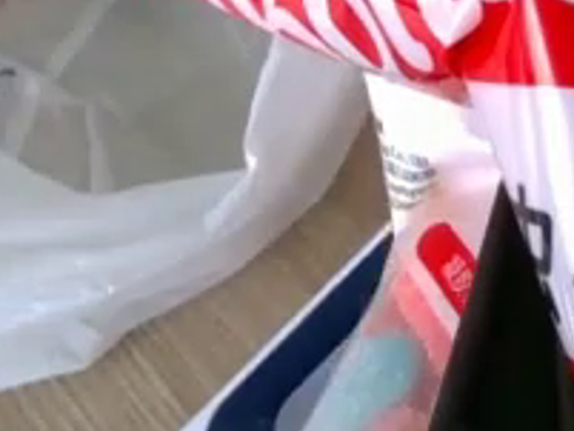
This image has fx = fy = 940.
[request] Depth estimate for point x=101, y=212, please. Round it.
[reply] approximately 10 in
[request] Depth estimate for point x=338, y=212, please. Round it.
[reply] approximately 12 in
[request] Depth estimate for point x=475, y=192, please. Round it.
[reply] approximately 5 in
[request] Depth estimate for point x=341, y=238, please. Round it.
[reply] approximately 12 in
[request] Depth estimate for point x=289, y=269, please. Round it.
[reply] approximately 12 in
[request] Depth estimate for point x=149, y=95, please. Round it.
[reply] approximately 14 in
